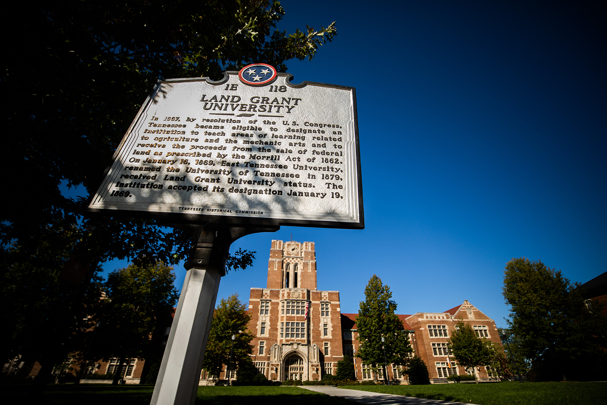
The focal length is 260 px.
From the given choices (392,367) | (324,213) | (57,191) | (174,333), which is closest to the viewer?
(174,333)

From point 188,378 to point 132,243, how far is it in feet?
22.7

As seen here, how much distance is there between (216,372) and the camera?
2864cm

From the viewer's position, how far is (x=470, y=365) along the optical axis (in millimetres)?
34188

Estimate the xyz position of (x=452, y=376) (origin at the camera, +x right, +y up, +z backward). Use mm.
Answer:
(22684, -26375, -39188)

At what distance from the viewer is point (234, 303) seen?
105ft

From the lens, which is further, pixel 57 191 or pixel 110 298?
pixel 110 298

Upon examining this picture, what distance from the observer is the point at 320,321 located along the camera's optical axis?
42.8 m

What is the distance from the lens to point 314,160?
334cm

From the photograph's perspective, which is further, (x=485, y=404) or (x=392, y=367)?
(x=392, y=367)

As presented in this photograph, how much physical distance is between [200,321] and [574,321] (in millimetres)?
39819

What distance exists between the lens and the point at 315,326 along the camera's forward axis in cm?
4231

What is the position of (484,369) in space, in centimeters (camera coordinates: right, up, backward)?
(2945, -2709, -4197)

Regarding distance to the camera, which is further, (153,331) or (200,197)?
(153,331)

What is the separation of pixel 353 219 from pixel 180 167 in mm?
2187

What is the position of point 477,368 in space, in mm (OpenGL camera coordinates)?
(27910, -26608, -41469)

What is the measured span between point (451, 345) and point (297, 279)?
25.8m

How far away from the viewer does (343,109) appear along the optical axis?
3.82 meters

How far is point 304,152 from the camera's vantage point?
11.1ft

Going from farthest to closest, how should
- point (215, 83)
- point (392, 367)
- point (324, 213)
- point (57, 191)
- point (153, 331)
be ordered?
point (392, 367)
point (153, 331)
point (57, 191)
point (215, 83)
point (324, 213)

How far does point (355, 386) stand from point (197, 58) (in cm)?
3443

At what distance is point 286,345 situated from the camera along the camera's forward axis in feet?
128

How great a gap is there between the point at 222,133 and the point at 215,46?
15.0 feet
